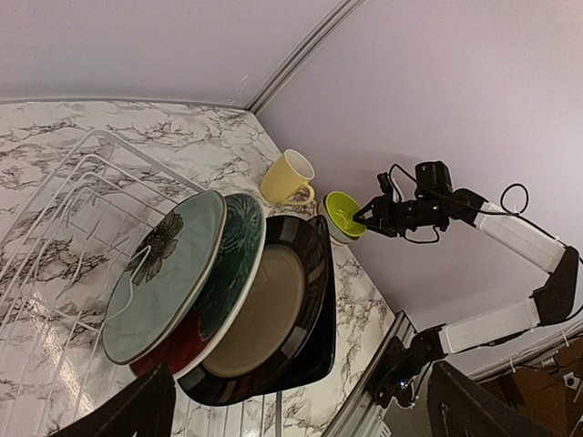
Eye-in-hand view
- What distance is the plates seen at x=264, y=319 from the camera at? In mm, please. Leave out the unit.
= 284
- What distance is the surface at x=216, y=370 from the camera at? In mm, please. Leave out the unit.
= 277
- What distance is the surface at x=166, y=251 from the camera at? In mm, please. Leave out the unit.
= 280
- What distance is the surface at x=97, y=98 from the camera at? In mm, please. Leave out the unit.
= 466
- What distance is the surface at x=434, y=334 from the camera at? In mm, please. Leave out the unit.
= 521
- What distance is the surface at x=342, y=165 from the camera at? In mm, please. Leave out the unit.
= 791
